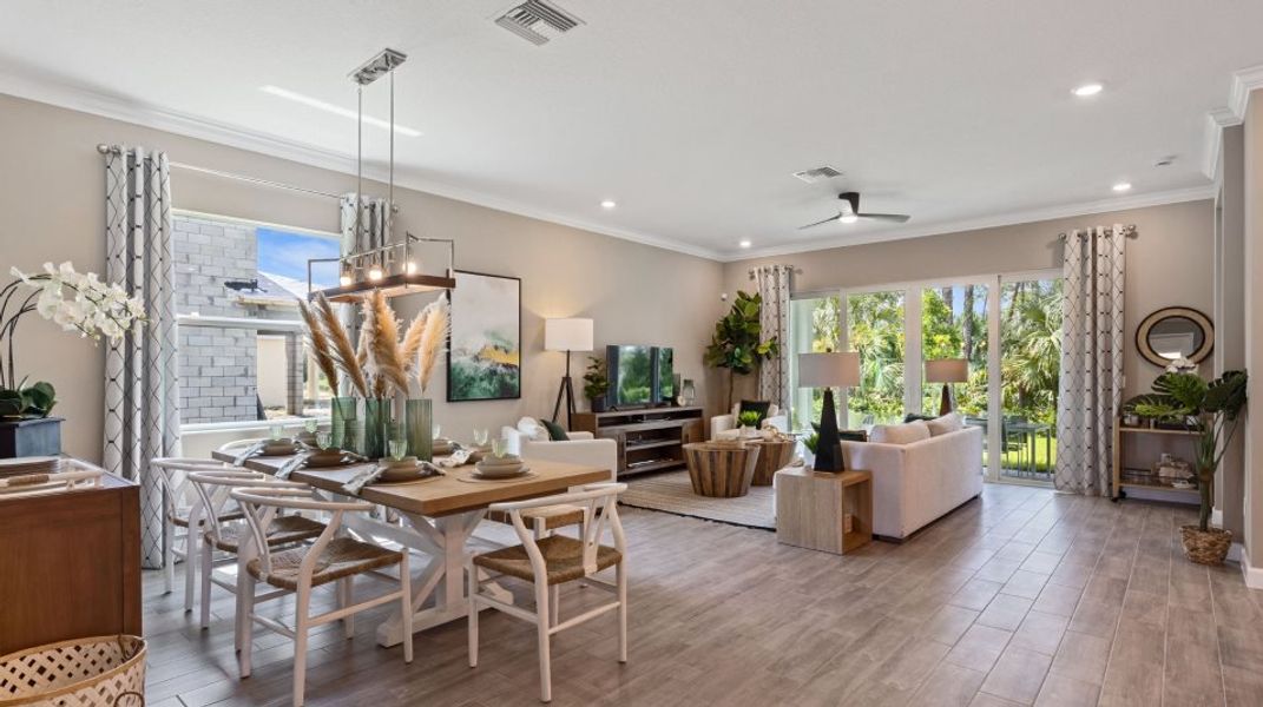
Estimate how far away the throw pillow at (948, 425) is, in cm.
548.8
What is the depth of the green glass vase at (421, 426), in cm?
318.0
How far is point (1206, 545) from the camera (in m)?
3.988
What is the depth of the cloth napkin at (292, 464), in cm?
312.7
